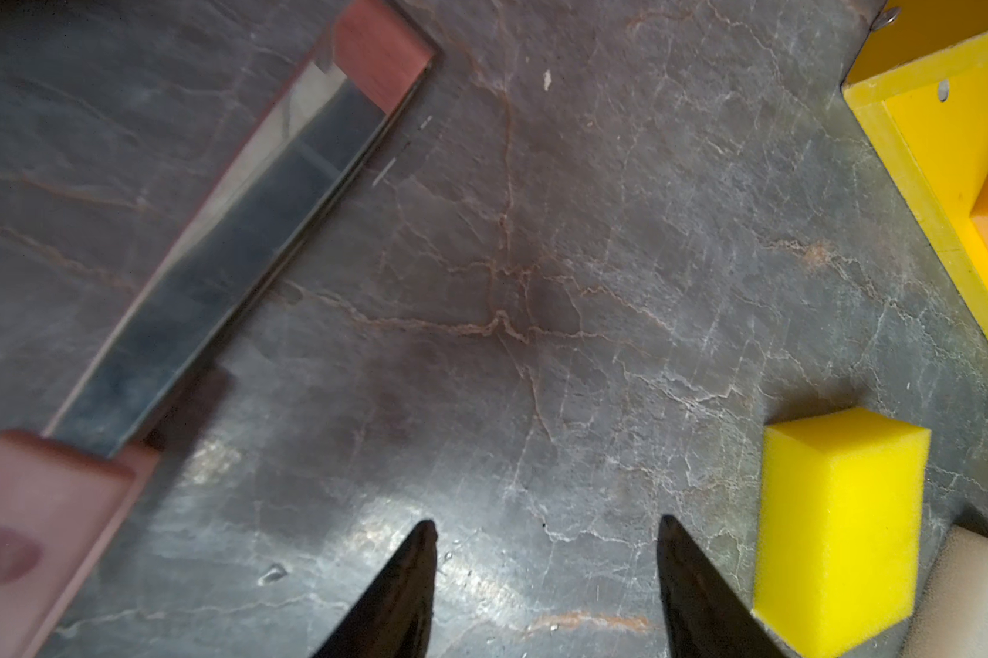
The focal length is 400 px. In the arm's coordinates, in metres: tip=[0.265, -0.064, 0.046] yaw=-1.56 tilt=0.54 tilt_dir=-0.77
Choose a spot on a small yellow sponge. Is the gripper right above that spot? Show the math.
Small yellow sponge: pixel (846, 461)
Going straight down, the gripper lands at: (495, 469)
Gap right in the picture ~ 0.133 m
Gap up in the picture ~ -0.009 m (measured parallel to the ground, though from here the point appears above the landing spot)
Picture right, in the arm's axes = (cos(yaw), sin(yaw)) = (cos(-1.56), sin(-1.56)) = (0.011, -1.000)
Picture up, in the arm's axes = (-sin(yaw), cos(yaw)) = (1.000, 0.011)
Move = gap right * picture right + gap up * picture up = 0.133 * (0.011, -1.000) + (-0.009) * (1.000, 0.011) = (-0.008, -0.133) m
Goal = tip + move = (0.265, -0.064) + (-0.008, -0.133) = (0.257, -0.197) m
Length of the move = sqrt((-0.008)**2 + (-0.133)**2) = 0.133 m
Lined up (within 0.02 m)? 0.133 >= 0.02, so no
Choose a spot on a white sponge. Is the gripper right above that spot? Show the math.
White sponge: pixel (971, 623)
Going straight down, the gripper lands at: (495, 469)
Gap right in the picture ~ 0.276 m
Gap up in the picture ~ -0.129 m
Picture right, in the arm's axes = (cos(yaw), sin(yaw)) = (cos(-1.56), sin(-1.56)) = (0.011, -1.000)
Picture up, in the arm's axes = (-sin(yaw), cos(yaw)) = (1.000, 0.011)
Move = gap right * picture right + gap up * picture up = 0.276 * (0.011, -1.000) + (-0.129) * (1.000, 0.011) = (-0.126, -0.277) m
Goal = tip + move = (0.265, -0.064) + (-0.126, -0.277) = (0.139, -0.341) m
Length of the move = sqrt((-0.126)**2 + (-0.277)**2) = 0.304 m
Lined up (within 0.02 m)? 0.304 >= 0.02, so no
